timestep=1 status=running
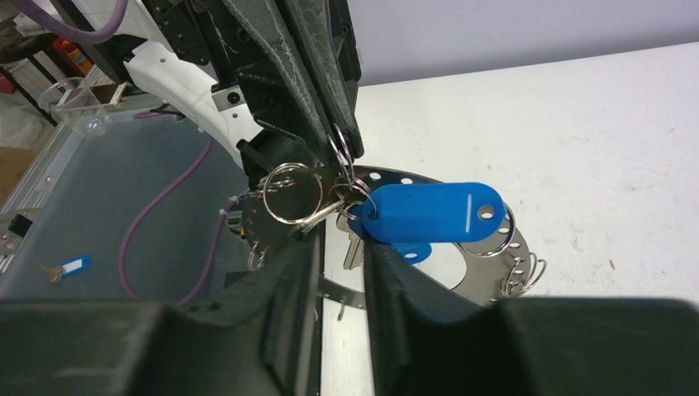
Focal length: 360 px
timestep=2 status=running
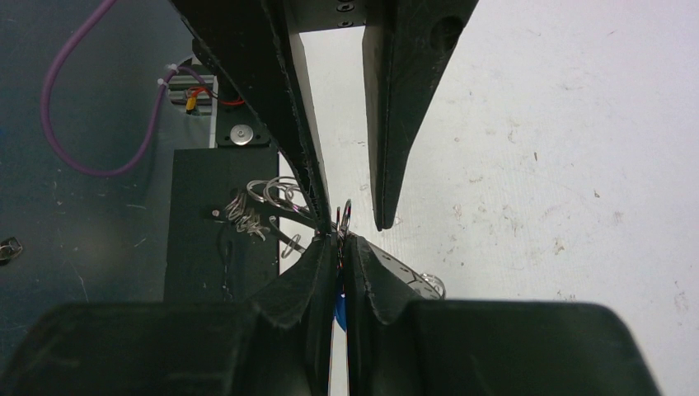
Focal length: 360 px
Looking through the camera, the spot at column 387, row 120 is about 0.104 m away.
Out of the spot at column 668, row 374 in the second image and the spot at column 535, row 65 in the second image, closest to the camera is the spot at column 668, row 374 in the second image.
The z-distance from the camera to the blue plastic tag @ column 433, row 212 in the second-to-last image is 0.127 m.
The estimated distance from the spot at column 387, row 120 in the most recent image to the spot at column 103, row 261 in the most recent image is 0.449 m.
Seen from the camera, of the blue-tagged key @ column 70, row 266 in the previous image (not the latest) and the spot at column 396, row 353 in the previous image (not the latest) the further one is the blue-tagged key @ column 70, row 266 in the previous image (not the latest).
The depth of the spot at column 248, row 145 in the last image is 0.463 m.
